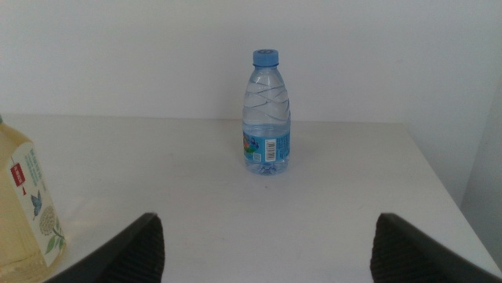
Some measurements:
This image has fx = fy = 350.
est. length of the bottle @ column 265, row 109 - 16.7cm
the bottle @ column 265, row 109 grasp width - 6.2cm
viewer distance to the bottle @ column 265, row 109 - 45.3cm
